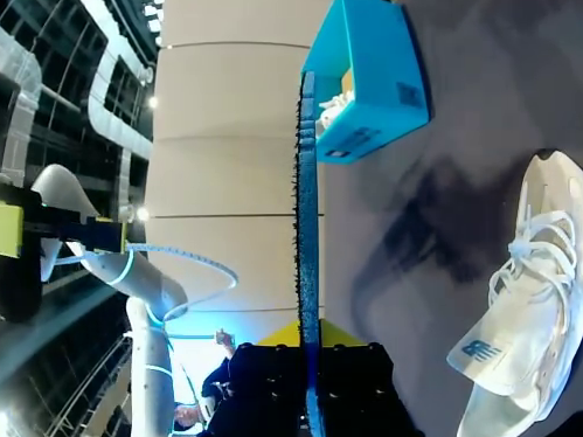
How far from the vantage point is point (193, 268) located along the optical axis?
1.812 metres

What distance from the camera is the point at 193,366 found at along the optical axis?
1.529 meters

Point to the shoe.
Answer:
(534, 282)

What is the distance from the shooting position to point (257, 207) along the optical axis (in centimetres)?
186.7

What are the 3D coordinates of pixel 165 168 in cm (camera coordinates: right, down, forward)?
(-101.6, -40.4, 176.4)

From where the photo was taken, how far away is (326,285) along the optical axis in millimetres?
892

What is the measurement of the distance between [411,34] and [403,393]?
0.727 meters

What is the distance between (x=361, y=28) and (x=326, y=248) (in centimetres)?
72.8

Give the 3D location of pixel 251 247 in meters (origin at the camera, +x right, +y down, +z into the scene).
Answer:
(-0.307, 0.218, 1.871)

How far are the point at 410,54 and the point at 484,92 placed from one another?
0.182m

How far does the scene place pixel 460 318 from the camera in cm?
26.9

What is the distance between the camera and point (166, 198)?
1756mm

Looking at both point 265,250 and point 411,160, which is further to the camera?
point 265,250

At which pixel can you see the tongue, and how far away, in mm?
[483, 355], 96 mm

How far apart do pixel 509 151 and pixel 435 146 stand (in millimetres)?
145

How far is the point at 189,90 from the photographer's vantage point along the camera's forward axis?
1674 mm

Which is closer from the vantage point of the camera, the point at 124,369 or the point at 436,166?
the point at 436,166

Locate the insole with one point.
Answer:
(305, 223)

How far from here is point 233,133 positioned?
181.3 cm

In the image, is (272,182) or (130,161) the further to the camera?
(130,161)
